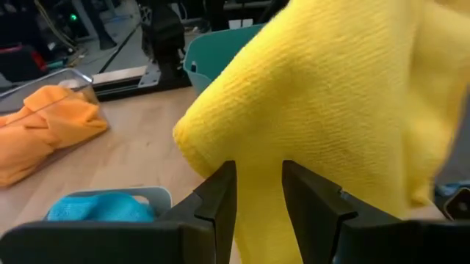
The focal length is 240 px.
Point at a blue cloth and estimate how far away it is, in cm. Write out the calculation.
Location: (110, 206)
Endpoints: (53, 205), (151, 207)
Apparent span = sqrt((151 - 53)^2 + (207 - 205)^2) = 98 px
Real span: about 9.8 cm
Depth = focal length * real span / apparent span = 240 * 9.8 / 98 = 24.0 cm
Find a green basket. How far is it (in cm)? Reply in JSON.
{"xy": [213, 50], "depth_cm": 48.5}
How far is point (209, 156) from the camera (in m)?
0.114
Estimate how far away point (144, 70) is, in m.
0.663
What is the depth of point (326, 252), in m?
0.066
